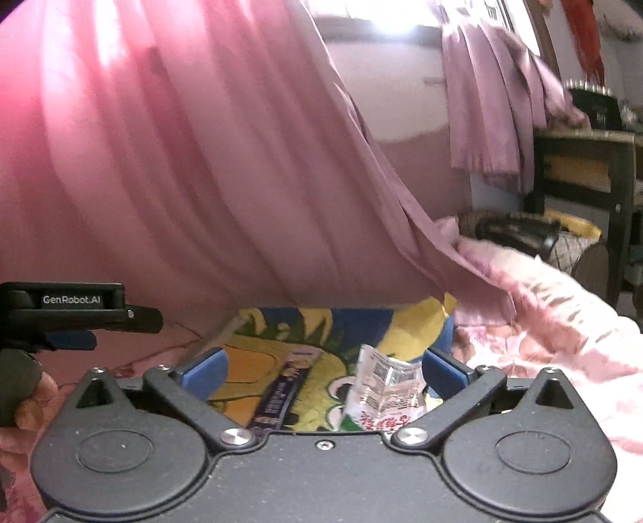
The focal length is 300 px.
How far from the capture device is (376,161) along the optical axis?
1.364 feet

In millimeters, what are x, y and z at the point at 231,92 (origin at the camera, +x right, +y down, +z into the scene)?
(-146, -290, 390)

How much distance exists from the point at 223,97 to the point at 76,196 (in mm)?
311

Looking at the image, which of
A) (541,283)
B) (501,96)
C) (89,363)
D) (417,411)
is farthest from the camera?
(501,96)

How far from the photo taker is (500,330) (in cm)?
34.1

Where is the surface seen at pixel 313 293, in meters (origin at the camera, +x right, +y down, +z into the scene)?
(-0.021, 0.027, 0.538)

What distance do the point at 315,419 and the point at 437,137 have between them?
64.8cm

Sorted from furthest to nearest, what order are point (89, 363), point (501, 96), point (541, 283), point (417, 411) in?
point (501, 96) → point (89, 363) → point (541, 283) → point (417, 411)

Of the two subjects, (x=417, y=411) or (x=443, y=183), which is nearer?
(x=417, y=411)

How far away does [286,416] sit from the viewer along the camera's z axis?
1.006 ft

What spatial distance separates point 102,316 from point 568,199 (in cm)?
88.4

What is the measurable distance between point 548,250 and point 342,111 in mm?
408

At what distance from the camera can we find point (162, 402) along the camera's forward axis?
0.069 m

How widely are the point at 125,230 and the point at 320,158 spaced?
0.361 metres

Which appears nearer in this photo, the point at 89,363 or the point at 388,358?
the point at 388,358

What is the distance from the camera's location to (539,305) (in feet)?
1.020

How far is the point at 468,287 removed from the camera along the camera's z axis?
1.320ft

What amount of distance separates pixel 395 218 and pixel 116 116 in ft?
1.749

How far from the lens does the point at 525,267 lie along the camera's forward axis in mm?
371

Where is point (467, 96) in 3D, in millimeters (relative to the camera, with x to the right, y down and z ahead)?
(343, -436, 569)

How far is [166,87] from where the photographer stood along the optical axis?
431 mm

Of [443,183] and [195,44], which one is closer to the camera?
[195,44]

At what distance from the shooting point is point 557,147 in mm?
534
